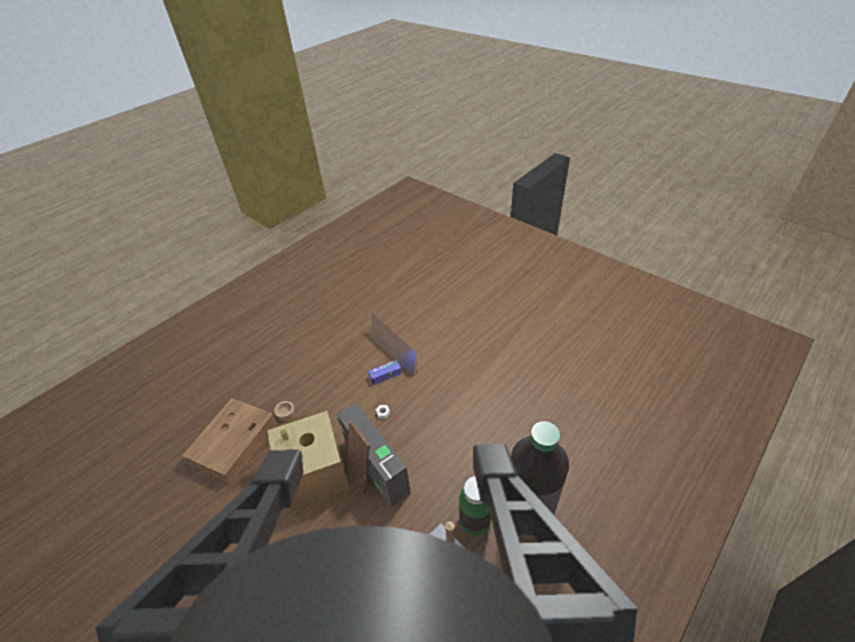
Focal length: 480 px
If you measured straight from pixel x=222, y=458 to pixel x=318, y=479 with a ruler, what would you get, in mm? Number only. 169
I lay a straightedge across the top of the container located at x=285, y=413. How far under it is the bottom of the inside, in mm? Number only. 10
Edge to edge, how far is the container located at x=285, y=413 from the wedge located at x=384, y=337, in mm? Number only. 190
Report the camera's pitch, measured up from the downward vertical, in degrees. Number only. 45
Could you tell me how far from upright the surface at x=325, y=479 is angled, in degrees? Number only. 0
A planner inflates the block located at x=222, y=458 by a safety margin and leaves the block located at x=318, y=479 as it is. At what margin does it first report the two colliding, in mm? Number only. 46
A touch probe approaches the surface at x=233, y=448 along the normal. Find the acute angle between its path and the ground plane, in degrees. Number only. 89
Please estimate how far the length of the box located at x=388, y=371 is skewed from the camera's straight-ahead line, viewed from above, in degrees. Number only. 68
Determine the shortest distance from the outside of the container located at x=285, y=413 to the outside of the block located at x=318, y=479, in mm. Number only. 65
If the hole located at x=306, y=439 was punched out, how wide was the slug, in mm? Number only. 22
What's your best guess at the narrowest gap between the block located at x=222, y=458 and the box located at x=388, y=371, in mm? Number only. 168
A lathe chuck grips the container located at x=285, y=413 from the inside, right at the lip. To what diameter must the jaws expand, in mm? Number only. 25
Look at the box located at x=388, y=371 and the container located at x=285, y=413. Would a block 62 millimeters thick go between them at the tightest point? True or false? true
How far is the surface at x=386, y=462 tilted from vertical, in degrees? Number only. 90
